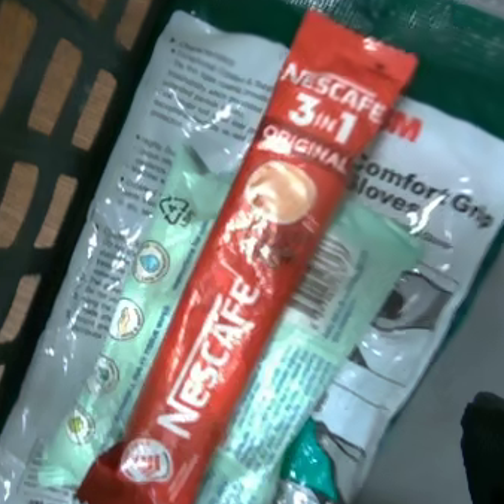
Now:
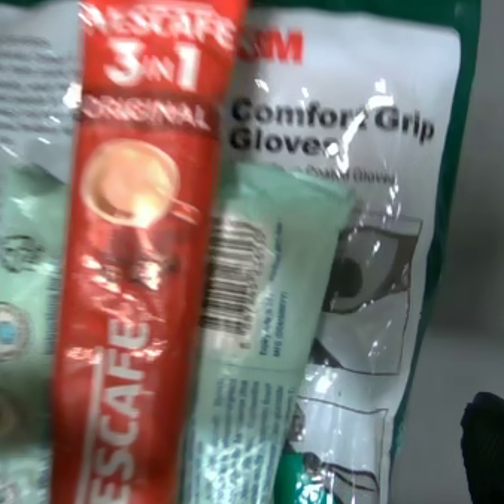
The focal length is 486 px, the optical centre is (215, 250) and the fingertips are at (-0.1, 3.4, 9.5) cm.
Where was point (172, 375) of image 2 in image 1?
[262, 330]
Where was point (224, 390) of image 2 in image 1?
[290, 353]
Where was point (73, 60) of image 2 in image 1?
[250, 84]
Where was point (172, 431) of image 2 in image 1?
[248, 367]
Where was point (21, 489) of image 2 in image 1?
[120, 374]
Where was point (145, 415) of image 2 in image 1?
[236, 350]
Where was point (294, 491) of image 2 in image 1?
[301, 446]
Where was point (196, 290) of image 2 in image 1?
[296, 278]
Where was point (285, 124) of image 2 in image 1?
[385, 181]
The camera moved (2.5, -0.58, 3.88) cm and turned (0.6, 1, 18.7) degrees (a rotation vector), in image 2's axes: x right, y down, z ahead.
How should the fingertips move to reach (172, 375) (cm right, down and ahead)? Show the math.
Match in image 1: (262, 330)
Lens distortion: small
With the camera's turn undone = (262, 330) rotated by (-0.6, -1, -18.7) degrees = (278, 317)
Parallax in x = 278 - 172 = 106 px
Pixels from centre = 278 - 215 = 63 px
Depth = (focal length · move right - pixels from centre · move ahead) / parallax = (486 · 2.5 - 63 · 3.88) / 106 = (1215 - 244.44) / 106 = 970.56 / 106 = 9.2 cm
Right of the camera = (x - centre x) · depth / focal length = (172 - 215) · 9.2 / 486 = -0.8 cm
Down from the camera = (y - centre y) · depth / focal length = (375 - 250) · 9.2 / 486 = 2.4 cm
From the fingertips = (right, down, depth) - fingertips = (-0.8, 2.4, 9.2) - (-0.1, 3.4, 9.5) = (-0.7, -1.0, -0.3) cm
If I closed now, would that point be between the fingertips? maybe
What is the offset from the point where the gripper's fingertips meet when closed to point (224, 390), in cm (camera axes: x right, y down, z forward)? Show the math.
Match in image 1: (290, 353)
Lens distortion: small
With the camera's turn undone = (290, 353) rotated by (-0.6, -1, -18.7) degrees = (311, 330)
Parallax in x = 311 - 224 = 87 px
Pixels from centre = 311 - 215 = 96 px
Depth = (focal length · move right - pixels from centre · move ahead) / parallax = (486 · 2.5 - 96 · 3.88) / 87 = (1215 - 372.48) / 87 = 842.52 / 87 = 9.7 cm
Right of the camera = (x - centre x) · depth / focal length = (224 - 215) · 9.7 / 486 = 0.2 cm
Down from the camera = (y - centre y) · depth / focal length = (390 - 250) · 9.7 / 486 = 2.8 cm
From the fingertips = (right, down, depth) - fingertips = (0.2, 2.8, 9.7) - (-0.1, 3.4, 9.5) = (0.3, -0.6, 0.2) cm
If I closed now, would that point be between the fingertips? yes
